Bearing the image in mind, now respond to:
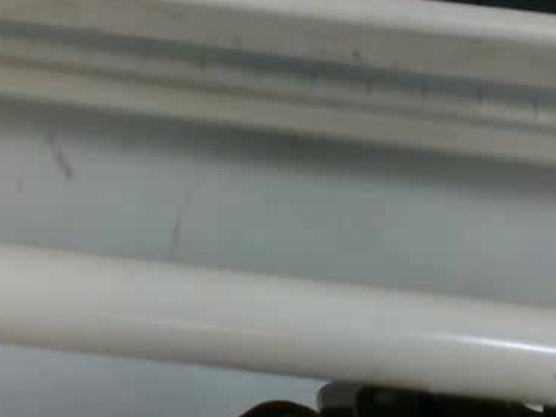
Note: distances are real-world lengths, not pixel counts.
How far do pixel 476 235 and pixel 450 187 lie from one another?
0.024 metres

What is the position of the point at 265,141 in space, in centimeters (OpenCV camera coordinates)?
(-0.5, -2.9, 38.5)

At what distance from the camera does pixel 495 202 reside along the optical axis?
14.80 inches

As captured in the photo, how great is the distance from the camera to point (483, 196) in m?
0.377

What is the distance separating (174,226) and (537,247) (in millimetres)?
147

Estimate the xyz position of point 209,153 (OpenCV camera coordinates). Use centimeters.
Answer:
(-2.9, -2.3, 38.1)

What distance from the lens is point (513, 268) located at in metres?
0.362

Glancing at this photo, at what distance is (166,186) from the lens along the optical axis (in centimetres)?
37.3

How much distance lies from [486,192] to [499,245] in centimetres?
2.5

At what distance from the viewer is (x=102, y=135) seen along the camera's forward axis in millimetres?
390

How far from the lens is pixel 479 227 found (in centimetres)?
37.0

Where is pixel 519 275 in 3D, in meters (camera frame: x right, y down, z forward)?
(0.096, 0.027, 0.361)

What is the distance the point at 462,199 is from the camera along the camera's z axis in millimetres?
376

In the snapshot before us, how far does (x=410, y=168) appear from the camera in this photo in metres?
0.382

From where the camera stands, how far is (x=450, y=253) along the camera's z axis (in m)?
0.364
